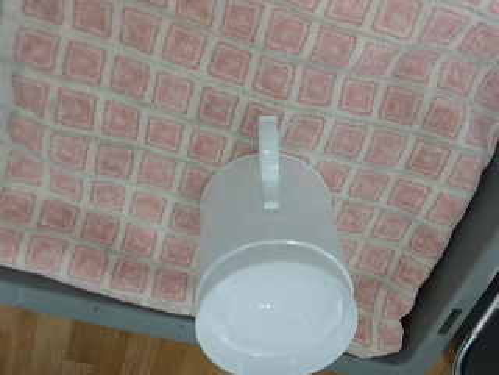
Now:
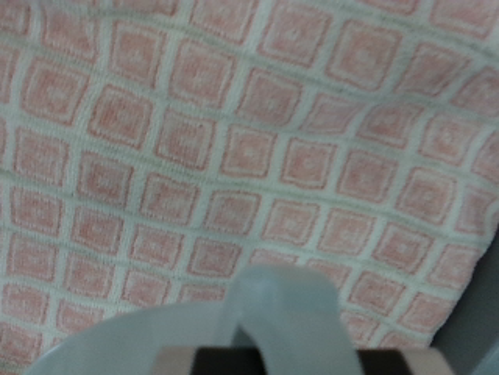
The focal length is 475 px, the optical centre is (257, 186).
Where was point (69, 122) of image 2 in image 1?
[195, 67]
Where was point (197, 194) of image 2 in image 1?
[282, 117]
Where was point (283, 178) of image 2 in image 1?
[341, 107]
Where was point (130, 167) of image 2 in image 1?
[236, 98]
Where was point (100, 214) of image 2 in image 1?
[210, 136]
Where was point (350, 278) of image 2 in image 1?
[386, 185]
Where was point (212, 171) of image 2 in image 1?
[293, 100]
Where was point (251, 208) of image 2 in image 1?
[317, 129]
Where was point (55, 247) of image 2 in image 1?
[174, 162]
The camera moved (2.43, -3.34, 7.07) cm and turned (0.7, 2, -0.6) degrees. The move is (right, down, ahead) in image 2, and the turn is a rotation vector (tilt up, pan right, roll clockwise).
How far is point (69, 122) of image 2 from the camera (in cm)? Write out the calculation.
Match in image 1: (195, 67)
Lens distortion: small
Corrected for the turn = (195, 67) rotated by (-0.7, -2, 0.6) degrees = (179, 72)
Parallax in x = 179 - 69 = 110 px
Pixels from centre = 179 - 257 = -78 px
Depth = (focal length · move right - pixels from centre · move ahead) / parallax = (475 · 2.43 - (-78) · 7.07) / 110 = (1154.25 - (-551.46)) / 110 = 1705.71 / 110 = 15.5 cm
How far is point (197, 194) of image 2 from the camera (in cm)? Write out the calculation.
Match in image 1: (282, 117)
Lens distortion: small
Corrected for the turn = (282, 117) rotated by (-0.7, -2, 0.6) degrees = (266, 123)
Parallax in y = 123 - 194 = -71 px
Pixels from centre = 123 - 186 = -63 px
Depth = (focal length · move down - pixels from centre · move ahead) / parallax = (475 · (-3.34) - (-63) · 7.07) / (-71) = (-1586.5 - (-445.41)) / (-71) = -1141.09 / (-71) = 16.1 cm
